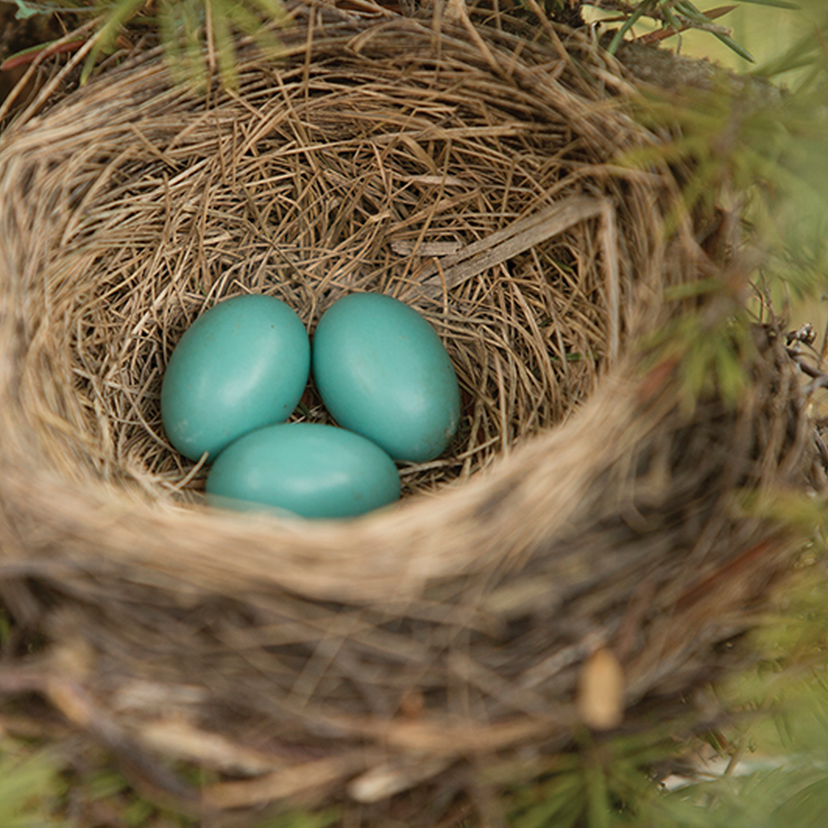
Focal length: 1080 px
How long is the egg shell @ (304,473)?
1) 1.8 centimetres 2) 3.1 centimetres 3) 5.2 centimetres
2
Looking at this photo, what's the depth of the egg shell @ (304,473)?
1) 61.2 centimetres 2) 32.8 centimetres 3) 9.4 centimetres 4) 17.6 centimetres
4
